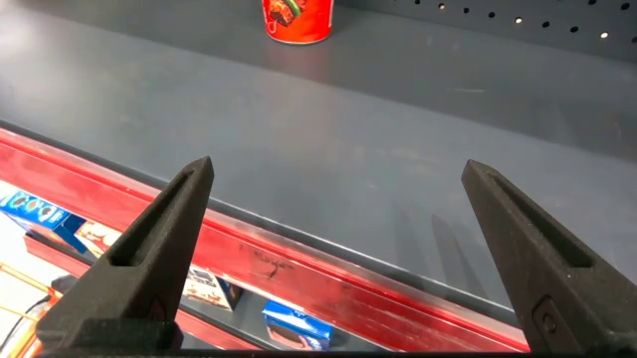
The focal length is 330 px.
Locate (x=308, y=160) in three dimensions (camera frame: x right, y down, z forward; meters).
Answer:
(-0.006, -0.013, 0.232)

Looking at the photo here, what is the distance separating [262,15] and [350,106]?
0.196 meters

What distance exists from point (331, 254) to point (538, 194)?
0.485 ft

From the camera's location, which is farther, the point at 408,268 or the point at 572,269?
the point at 408,268

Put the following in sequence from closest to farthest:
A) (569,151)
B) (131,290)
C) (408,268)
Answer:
(131,290)
(408,268)
(569,151)

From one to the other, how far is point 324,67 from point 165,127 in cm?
15.7

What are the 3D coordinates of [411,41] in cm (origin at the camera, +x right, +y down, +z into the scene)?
(10.3, -15.0, 35.2)

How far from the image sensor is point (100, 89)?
280mm

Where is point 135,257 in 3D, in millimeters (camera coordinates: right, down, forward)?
(-45, 19, 80)

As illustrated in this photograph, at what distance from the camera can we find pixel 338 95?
285 millimetres

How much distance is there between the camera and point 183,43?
0.338 metres

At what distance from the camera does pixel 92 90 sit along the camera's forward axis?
0.912ft

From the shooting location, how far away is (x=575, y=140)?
251 millimetres

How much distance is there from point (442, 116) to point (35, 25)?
443 millimetres

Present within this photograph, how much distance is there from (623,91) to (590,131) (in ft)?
0.262

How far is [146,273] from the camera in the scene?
2.84 inches

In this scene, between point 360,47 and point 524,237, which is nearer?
point 524,237

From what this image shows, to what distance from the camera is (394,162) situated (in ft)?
0.766

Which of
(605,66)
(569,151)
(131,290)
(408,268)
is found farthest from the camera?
(605,66)

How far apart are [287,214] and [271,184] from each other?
0.089 ft

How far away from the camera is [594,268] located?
75mm

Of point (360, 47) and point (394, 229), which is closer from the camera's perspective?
point (394, 229)

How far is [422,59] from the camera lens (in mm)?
330
